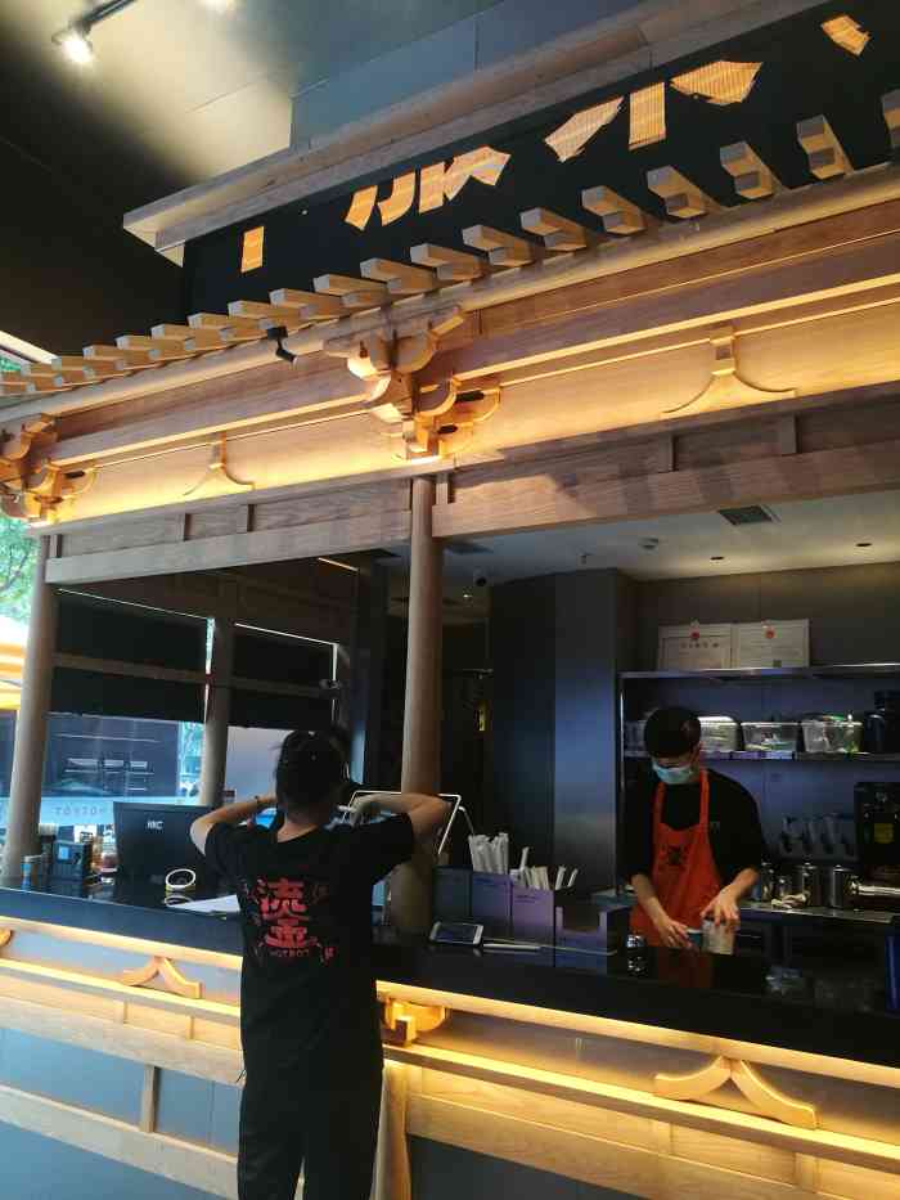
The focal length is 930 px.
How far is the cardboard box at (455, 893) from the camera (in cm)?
289.2
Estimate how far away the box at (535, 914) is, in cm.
275.0
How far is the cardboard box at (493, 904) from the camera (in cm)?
277.4
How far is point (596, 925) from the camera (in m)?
2.576
